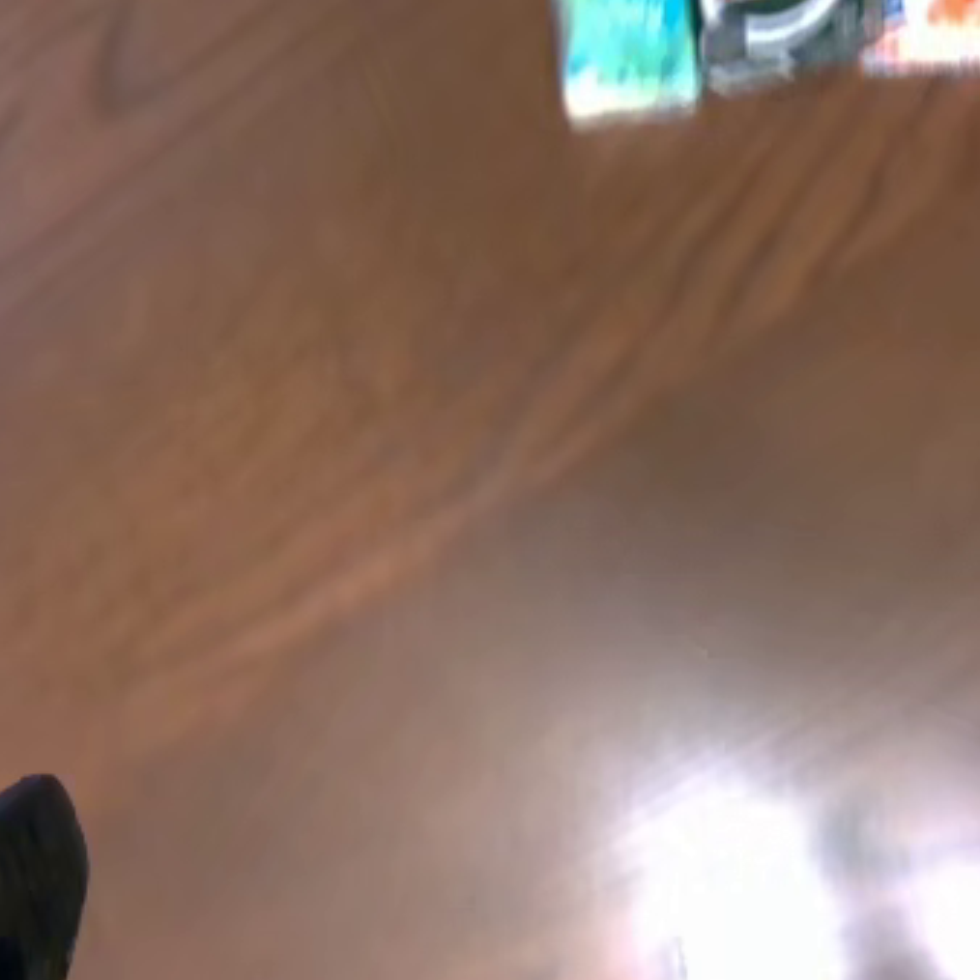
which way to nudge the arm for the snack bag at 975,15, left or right Right
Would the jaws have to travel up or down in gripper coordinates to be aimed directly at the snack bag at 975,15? Up
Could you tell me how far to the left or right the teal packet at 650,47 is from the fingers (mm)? Right 43 mm
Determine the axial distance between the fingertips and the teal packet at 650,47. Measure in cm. 31.7 cm
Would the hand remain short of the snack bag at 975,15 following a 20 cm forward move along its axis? Yes
